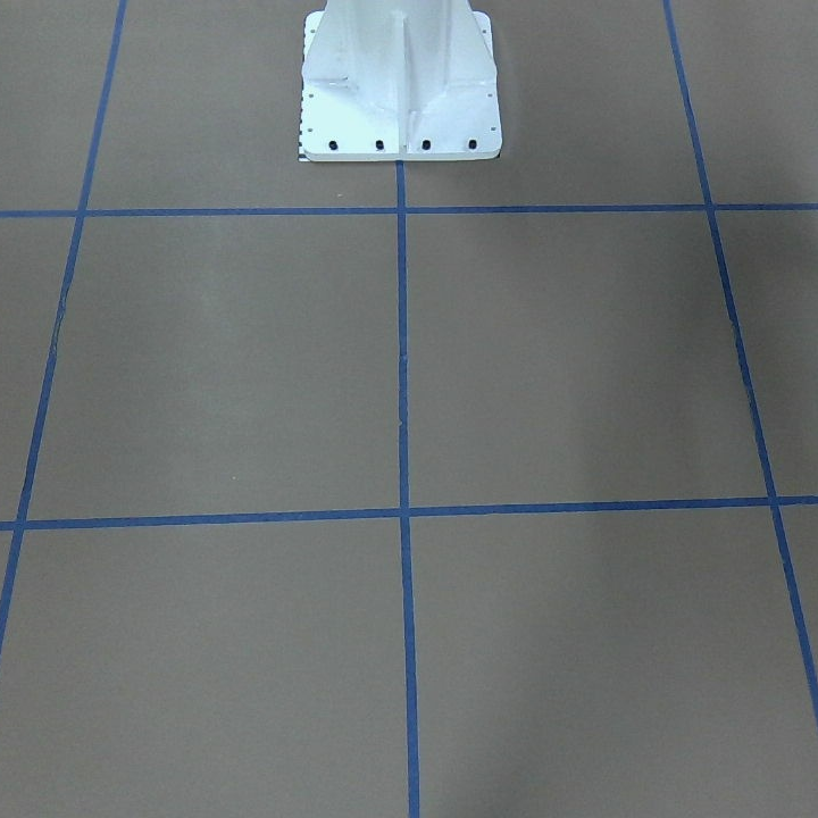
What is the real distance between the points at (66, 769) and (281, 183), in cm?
69.9
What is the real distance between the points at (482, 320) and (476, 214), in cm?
16.2
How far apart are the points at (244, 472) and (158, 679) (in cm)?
22.1
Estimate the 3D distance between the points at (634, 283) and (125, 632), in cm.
69.1
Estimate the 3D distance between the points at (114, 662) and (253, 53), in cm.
81.8
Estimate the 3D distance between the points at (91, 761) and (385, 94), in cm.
82.9
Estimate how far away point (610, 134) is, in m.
1.07
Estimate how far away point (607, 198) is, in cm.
101.8
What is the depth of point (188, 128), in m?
1.03
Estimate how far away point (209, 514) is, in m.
0.82
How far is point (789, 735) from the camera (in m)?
0.75
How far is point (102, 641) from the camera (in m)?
0.77
